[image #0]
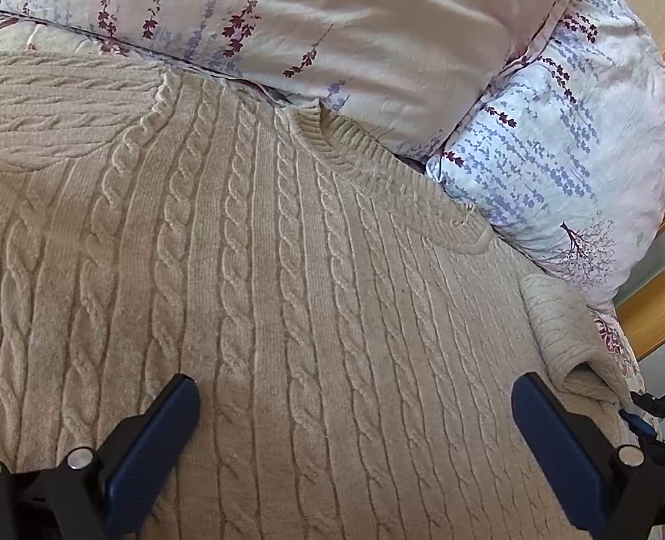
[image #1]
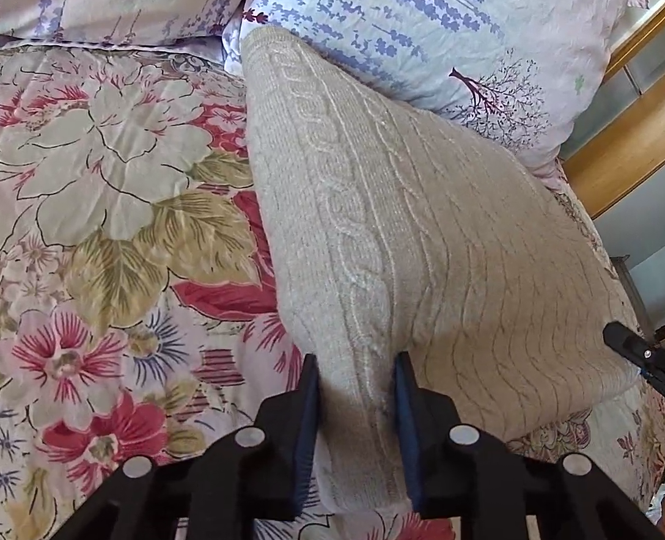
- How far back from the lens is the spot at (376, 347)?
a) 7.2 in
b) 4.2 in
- b) 4.2 in
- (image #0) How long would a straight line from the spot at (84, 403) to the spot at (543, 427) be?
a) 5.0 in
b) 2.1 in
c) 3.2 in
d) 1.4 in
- a) 5.0 in
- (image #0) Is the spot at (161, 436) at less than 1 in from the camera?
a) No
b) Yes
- a) No
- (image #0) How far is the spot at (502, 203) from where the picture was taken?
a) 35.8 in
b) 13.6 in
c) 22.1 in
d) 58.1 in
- b) 13.6 in
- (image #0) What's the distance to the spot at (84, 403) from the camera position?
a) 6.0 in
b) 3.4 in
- b) 3.4 in
